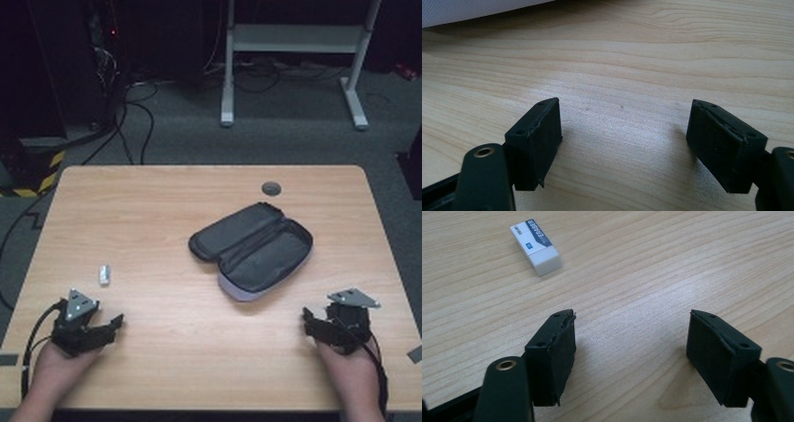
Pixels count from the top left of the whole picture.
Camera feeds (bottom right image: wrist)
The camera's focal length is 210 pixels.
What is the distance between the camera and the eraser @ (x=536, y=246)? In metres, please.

Roughly 0.130m from the viewpoint.

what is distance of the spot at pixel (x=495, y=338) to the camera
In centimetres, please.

Estimated at 11.2cm.

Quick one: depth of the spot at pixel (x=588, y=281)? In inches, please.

Its depth is about 5.1in.

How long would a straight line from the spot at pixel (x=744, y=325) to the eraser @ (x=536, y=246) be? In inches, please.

About 5.2in.

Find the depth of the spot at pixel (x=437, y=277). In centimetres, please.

Around 13.4cm.

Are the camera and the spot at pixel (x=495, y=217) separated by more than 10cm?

yes

